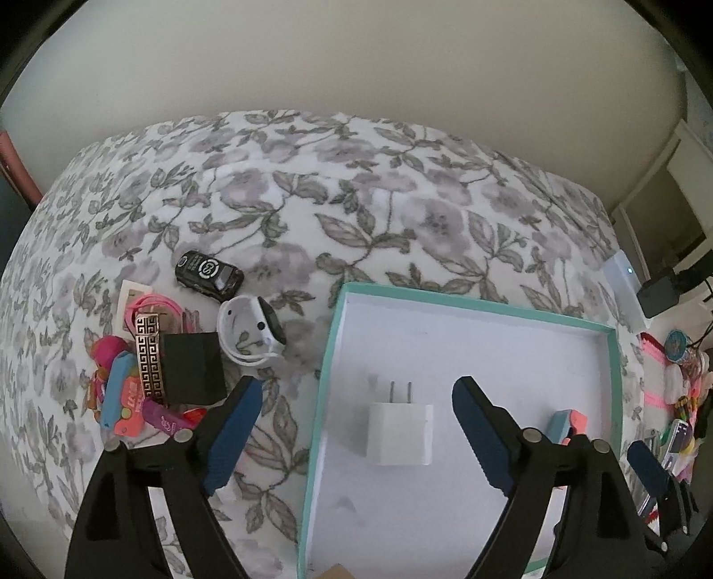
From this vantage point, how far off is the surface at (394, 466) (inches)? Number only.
6.7
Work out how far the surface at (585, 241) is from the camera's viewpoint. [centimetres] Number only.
27.6
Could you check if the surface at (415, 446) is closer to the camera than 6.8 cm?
no
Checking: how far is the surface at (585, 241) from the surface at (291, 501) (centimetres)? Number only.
45.3
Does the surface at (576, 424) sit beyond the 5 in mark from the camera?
yes
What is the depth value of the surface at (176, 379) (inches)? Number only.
6.3
